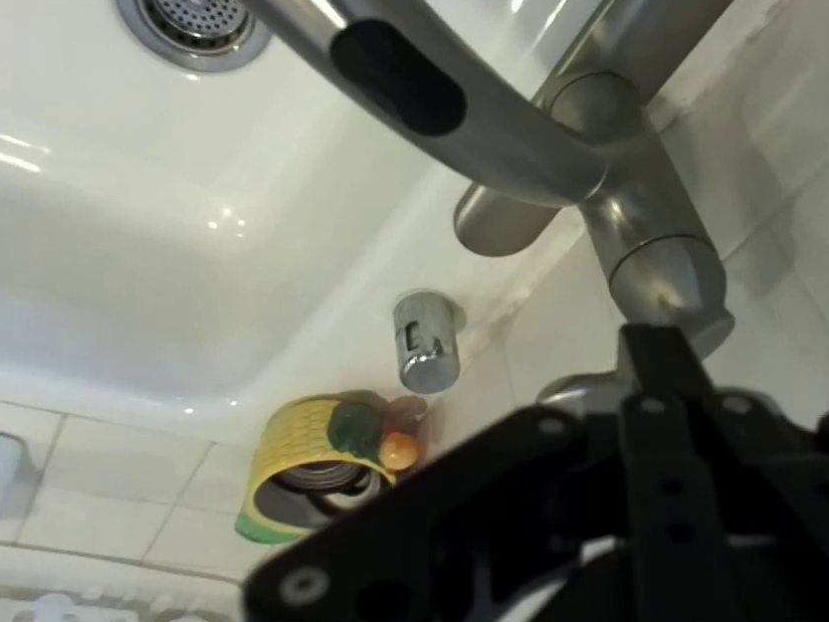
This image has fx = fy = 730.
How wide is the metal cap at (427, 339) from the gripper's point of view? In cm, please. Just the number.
4.3
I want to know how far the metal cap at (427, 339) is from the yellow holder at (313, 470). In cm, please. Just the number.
18.4
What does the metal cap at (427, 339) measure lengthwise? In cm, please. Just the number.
7.7
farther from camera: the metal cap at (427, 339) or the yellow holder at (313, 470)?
yellow holder
